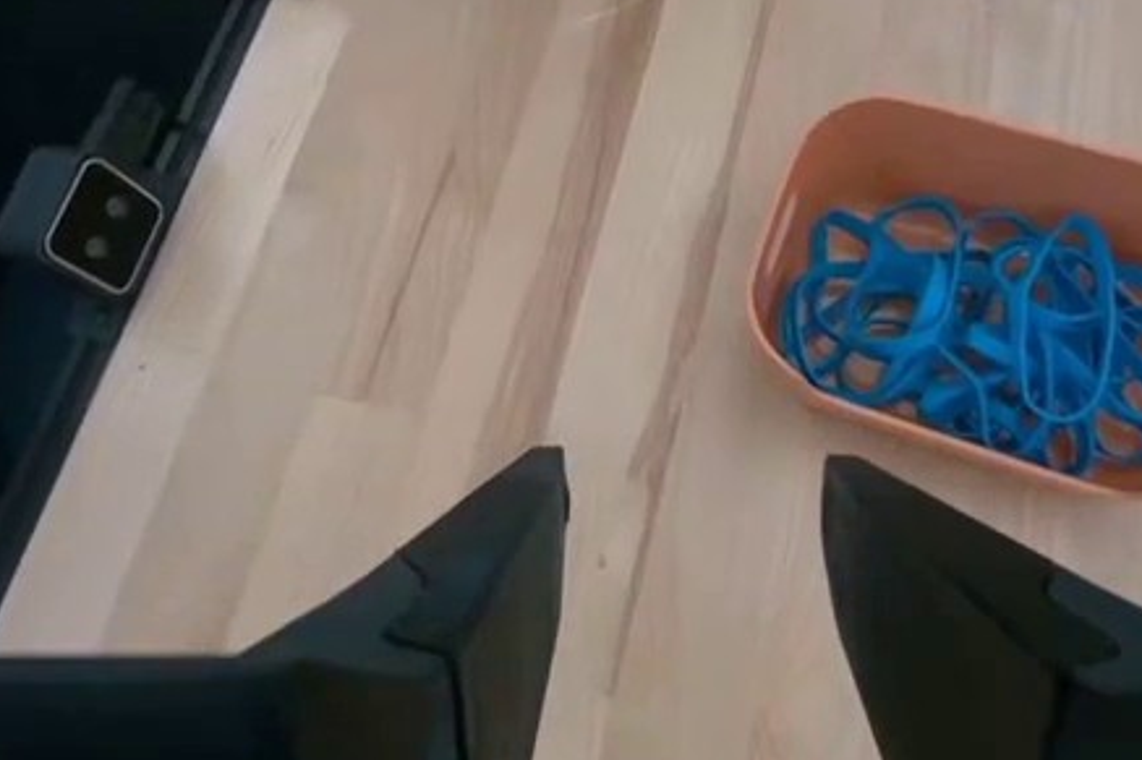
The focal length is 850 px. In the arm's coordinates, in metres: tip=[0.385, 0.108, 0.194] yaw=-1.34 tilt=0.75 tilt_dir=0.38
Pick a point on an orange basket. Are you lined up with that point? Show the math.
Orange basket: pixel (895, 150)
Where the gripper would land, going straight down: (731, 604)
Error right in the image ≈ 0.065 m
Error up in the image ≈ 0.148 m
Image right, in the arm's axes = (cos(yaw), sin(yaw)) = (cos(-1.34), sin(-1.34)) = (0.229, -0.973)
Image up, in the arm's axes = (-sin(yaw), cos(yaw)) = (0.973, 0.229)
Move = error right * image right + error up * image up = 0.065 * (0.229, -0.973) + 0.148 * (0.973, 0.229) = (0.159, -0.029) m
Target = tip + move = (0.385, 0.108) + (0.159, -0.029) = (0.544, 0.079) m
Length of the move = sqrt(0.159^2 + (-0.029)^2) = 0.162 m
Lined up (within 0.02 m)? 0.162 >= 0.02, so no
